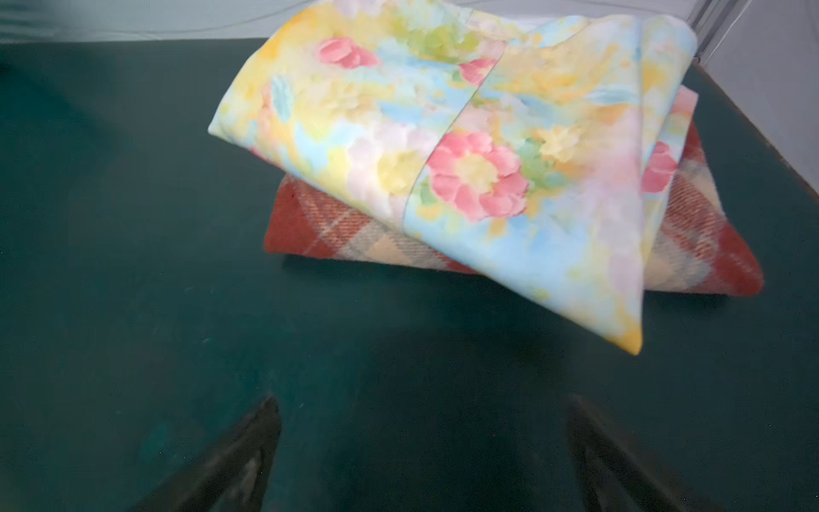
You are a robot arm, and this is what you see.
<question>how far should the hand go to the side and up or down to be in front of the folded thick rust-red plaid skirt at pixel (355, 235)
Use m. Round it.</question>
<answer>Left 0.03 m / up 0.02 m</answer>
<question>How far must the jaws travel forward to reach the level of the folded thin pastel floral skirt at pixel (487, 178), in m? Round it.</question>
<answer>About 0.07 m</answer>
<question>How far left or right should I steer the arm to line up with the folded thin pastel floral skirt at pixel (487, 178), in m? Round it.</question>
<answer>Right 0.03 m</answer>
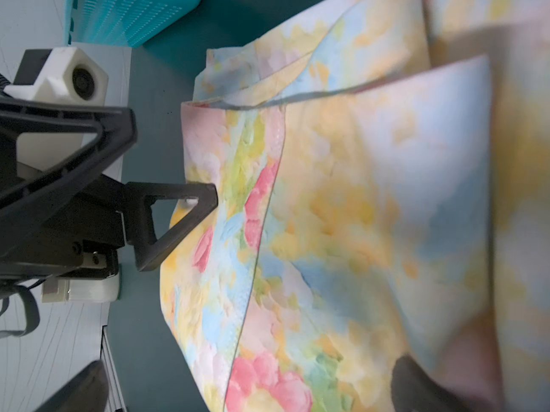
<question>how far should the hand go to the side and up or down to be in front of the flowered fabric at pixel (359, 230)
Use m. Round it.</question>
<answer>Right 0.04 m / up 0.03 m</answer>
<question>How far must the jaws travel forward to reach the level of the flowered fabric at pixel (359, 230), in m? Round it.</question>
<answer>About 0.03 m</answer>
